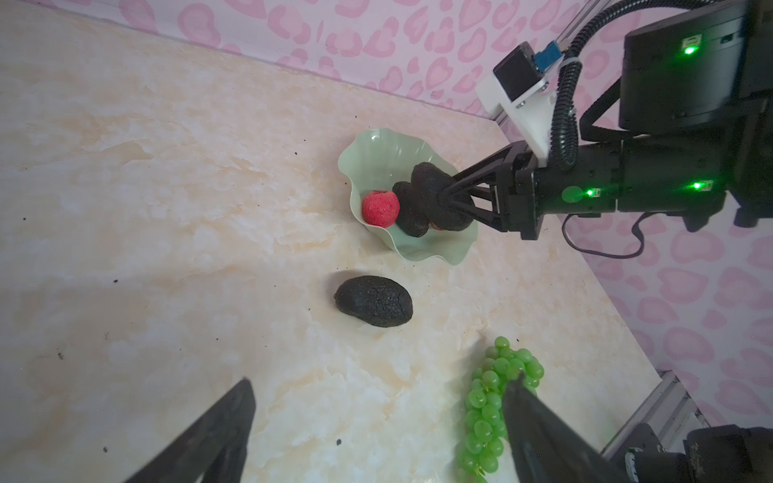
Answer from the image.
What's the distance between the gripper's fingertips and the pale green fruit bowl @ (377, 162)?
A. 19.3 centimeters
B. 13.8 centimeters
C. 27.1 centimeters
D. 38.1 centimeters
D
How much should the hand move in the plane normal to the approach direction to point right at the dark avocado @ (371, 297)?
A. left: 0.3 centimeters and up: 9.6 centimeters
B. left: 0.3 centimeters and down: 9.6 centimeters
B
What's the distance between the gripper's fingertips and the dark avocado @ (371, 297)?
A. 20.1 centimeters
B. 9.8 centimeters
A
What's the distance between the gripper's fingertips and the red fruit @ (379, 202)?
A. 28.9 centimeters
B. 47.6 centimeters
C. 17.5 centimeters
A
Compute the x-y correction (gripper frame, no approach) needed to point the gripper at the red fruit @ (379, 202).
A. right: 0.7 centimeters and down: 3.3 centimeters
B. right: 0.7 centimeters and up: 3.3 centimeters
A
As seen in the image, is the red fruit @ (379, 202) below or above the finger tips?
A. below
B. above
B
